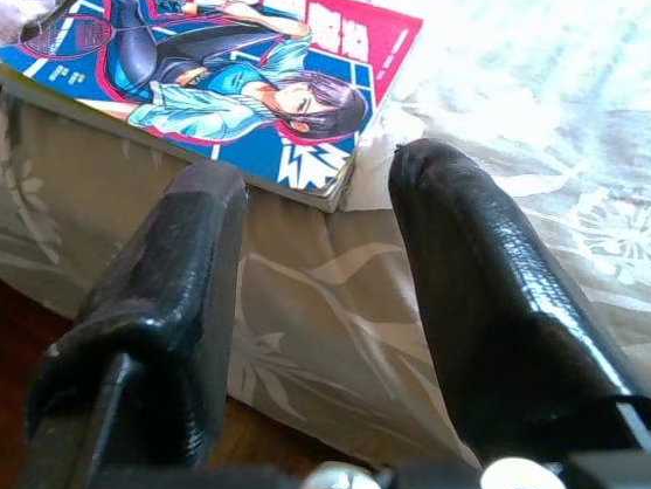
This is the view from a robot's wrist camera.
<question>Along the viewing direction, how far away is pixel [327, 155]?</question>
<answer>Somewhere near 23.9cm.</answer>
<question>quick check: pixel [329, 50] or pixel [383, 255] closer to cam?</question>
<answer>Pixel [383, 255].</answer>
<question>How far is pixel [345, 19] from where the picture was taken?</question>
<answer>29.4cm or so.</answer>
